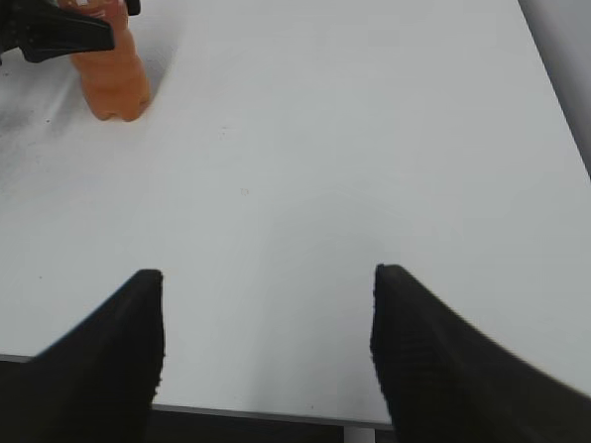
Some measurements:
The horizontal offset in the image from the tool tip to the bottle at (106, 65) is 14.2 centimetres to the left.
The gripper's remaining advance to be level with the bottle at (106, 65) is 35.7 centimetres.
